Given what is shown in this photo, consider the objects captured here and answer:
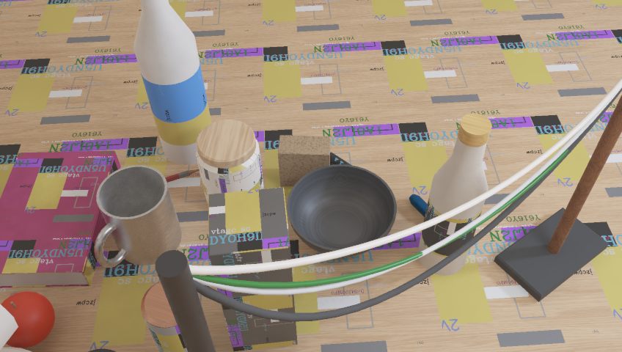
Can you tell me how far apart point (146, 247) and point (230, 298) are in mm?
420

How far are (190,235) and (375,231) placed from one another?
9.44 inches

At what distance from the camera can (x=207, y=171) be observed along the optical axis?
75.2cm

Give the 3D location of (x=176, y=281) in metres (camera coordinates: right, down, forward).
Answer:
(-0.065, 0.051, 0.295)

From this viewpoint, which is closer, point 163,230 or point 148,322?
point 148,322

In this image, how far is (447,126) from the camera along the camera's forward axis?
36.21 inches

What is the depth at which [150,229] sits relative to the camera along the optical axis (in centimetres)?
72.0

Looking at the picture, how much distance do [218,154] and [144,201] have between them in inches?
5.29

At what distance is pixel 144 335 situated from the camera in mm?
707

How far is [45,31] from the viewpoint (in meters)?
1.092

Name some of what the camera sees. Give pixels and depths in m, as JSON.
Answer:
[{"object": "bowl", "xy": [341, 207], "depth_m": 0.817}, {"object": "box", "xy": [253, 240], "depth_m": 0.551}]

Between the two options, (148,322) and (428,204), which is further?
(428,204)

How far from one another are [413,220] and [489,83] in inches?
12.16

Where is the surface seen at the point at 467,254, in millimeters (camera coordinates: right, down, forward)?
(191, 96, 748)

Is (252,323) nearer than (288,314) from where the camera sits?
No

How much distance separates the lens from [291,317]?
41.3 cm

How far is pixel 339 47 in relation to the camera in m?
1.048

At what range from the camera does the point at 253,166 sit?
0.762 meters
